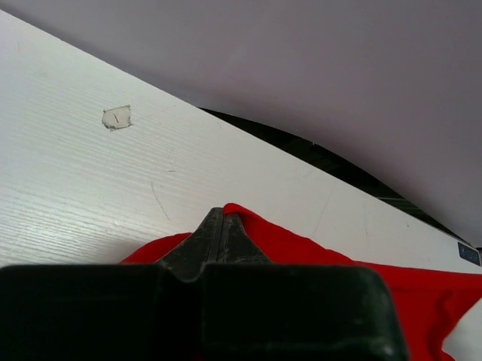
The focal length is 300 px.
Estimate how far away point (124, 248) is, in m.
0.25
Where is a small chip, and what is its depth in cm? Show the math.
Location: (117, 117)
Opposite edges: (101, 120), (130, 116)
Size in the image = √((130 - 101)² + (120 - 116)²) = 29 px
True size ≈ 2.7 cm
Depth = focal length · true size / size in the image = 300 · 2.7 / 29 = 27.9 cm
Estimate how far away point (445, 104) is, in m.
0.32
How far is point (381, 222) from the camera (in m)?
0.48
